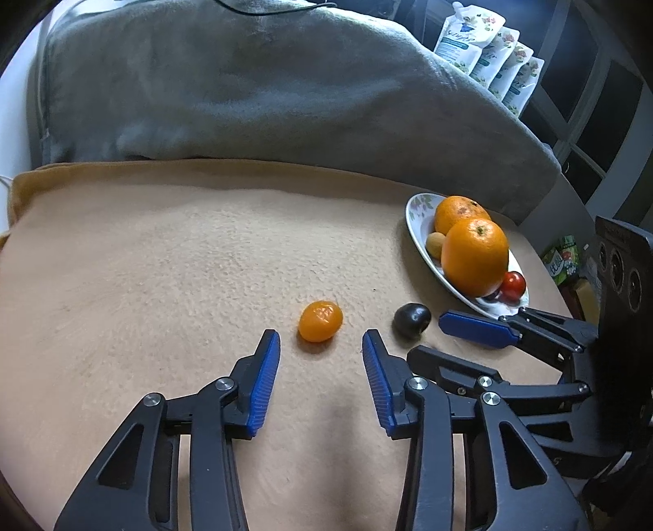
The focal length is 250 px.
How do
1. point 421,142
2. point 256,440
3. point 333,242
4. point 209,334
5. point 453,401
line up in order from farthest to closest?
point 421,142 > point 333,242 > point 209,334 > point 256,440 > point 453,401

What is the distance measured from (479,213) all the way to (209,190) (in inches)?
10.58

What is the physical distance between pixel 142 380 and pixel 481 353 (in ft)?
0.829

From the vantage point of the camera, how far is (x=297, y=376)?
0.441 feet

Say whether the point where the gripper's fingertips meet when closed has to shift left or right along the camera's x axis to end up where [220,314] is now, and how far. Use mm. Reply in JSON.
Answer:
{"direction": "left", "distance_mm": 62}

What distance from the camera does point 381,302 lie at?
0.613ft

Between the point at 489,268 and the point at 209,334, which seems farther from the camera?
the point at 489,268

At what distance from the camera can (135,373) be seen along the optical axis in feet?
0.334

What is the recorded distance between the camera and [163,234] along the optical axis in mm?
163

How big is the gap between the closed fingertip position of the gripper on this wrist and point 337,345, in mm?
29

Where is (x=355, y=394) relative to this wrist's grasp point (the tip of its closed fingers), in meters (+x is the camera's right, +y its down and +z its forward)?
(0.020, 0.039, 0.005)

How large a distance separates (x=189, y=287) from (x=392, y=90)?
241mm

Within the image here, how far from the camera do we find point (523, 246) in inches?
14.49

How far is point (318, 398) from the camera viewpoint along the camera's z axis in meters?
0.129

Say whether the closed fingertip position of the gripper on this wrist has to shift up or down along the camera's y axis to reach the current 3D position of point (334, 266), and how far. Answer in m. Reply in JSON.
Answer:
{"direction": "up", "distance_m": 0.039}

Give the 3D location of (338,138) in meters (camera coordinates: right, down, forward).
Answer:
(0.016, -0.127, 0.216)

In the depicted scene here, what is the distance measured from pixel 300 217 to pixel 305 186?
0.047 metres

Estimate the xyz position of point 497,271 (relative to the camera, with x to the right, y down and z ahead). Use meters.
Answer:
(0.141, 0.000, 0.165)

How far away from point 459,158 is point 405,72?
0.486ft

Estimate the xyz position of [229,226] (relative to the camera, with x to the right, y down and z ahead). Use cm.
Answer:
(-7.3, -3.5, 18.6)

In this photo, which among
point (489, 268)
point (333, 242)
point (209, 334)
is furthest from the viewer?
point (333, 242)

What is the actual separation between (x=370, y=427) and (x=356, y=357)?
47 millimetres

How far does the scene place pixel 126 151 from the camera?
6.76 inches

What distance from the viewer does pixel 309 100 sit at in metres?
0.183

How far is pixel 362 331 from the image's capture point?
166mm

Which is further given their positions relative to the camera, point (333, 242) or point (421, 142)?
point (421, 142)
